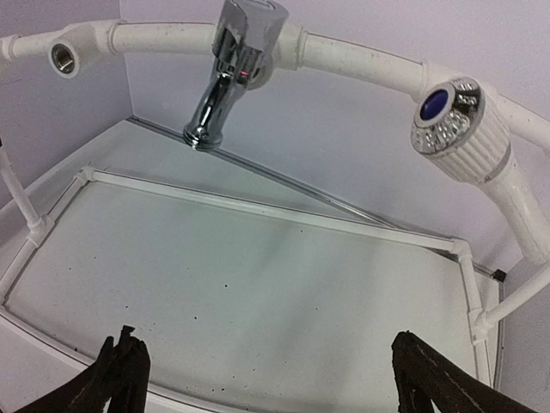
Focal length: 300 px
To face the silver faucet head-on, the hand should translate 16 mm to the left and 110 mm up.
